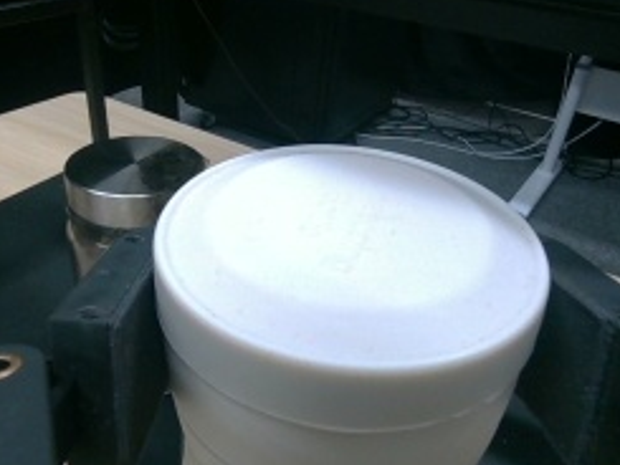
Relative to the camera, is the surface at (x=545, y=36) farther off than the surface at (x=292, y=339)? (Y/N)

Y

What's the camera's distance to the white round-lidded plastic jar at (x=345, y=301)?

The depth is 0.071 meters.

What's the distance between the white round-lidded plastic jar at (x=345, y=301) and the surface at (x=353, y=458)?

Around 0.019 meters.

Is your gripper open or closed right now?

My gripper is open, with its jaws spread on either side of a white container.

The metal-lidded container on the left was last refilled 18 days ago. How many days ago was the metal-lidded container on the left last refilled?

It was last refilled 18 days ago.

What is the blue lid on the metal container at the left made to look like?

The lid on the container at the left isn't blue; it is a shiny silver metal colour.

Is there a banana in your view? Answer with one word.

No

